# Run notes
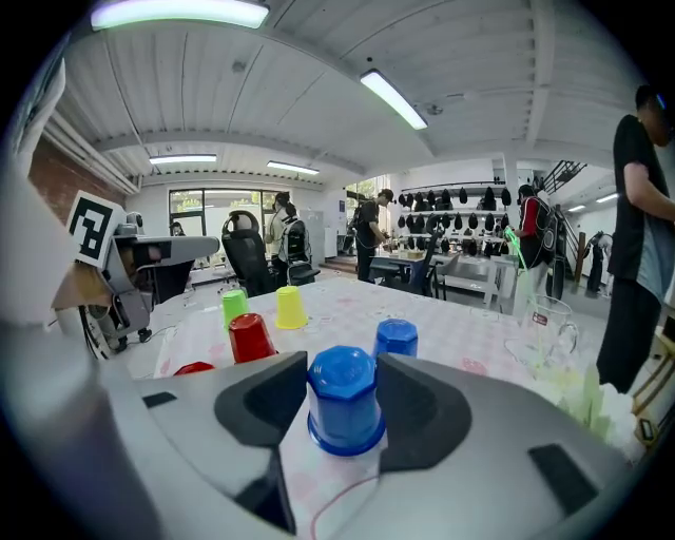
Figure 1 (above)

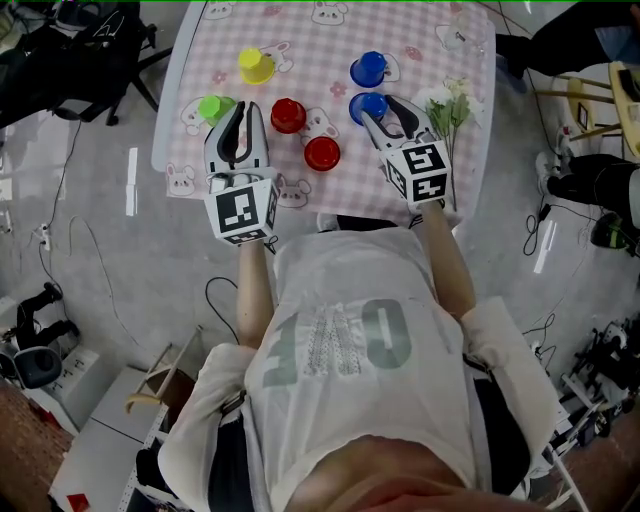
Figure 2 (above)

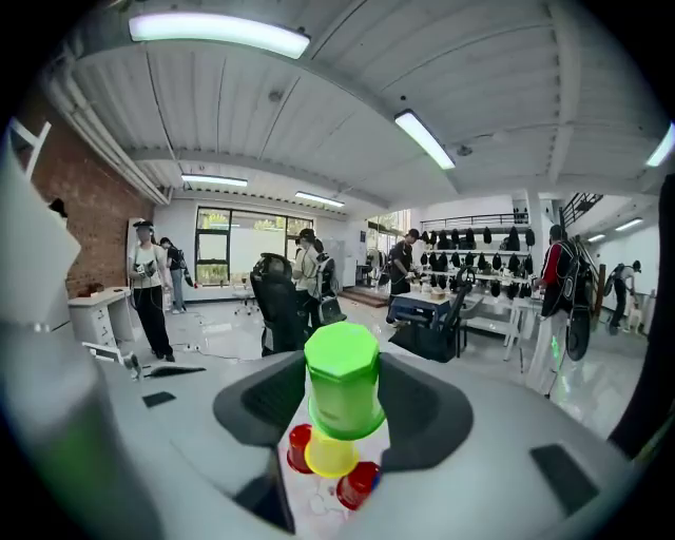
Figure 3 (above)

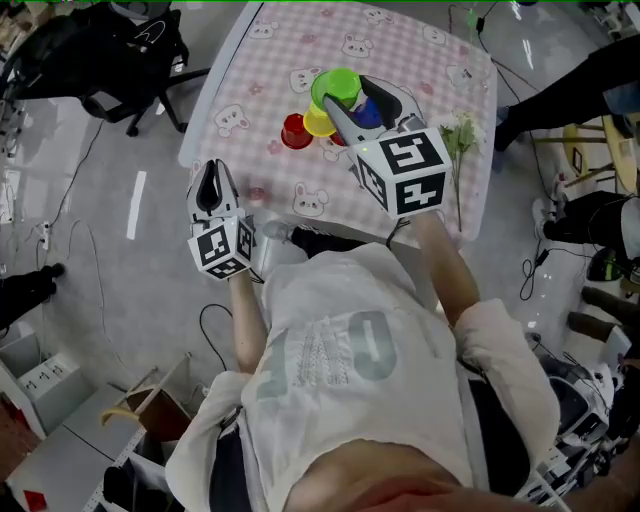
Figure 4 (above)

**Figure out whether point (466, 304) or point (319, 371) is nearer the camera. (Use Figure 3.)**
point (319, 371)

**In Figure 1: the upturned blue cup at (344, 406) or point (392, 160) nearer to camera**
upturned blue cup at (344, 406)

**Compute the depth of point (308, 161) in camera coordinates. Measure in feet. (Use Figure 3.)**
7.9

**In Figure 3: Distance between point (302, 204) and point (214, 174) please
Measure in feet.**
8.3

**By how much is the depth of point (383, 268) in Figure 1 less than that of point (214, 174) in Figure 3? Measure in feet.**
3.9

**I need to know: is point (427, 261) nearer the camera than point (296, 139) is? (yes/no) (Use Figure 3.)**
No

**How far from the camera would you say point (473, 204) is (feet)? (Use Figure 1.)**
7.2

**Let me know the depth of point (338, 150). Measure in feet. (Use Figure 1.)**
9.4

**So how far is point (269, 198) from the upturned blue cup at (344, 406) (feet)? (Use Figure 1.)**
17.5

